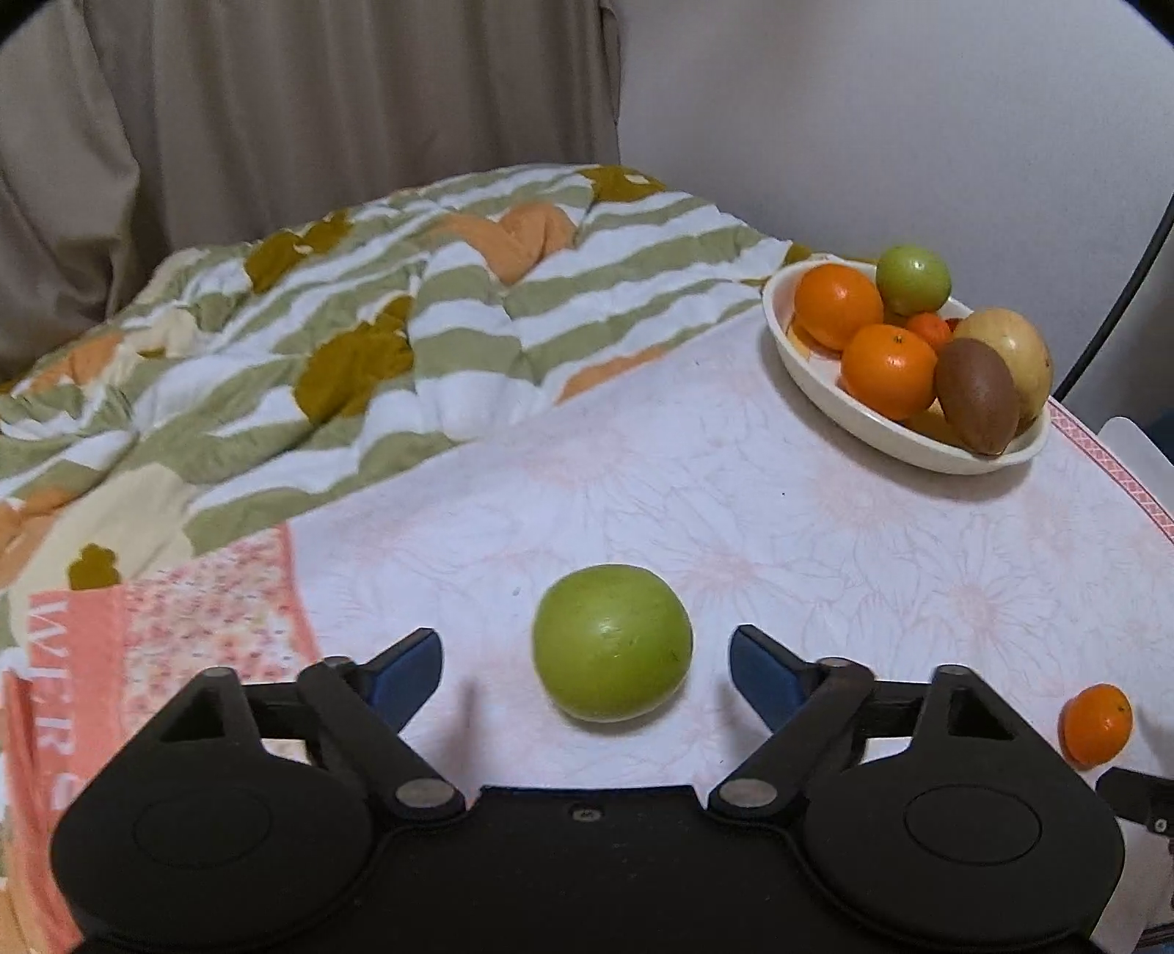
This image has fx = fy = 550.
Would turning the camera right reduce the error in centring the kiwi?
yes

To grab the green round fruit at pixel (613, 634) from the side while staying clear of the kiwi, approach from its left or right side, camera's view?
left

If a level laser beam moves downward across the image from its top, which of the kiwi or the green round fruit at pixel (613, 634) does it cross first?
the kiwi

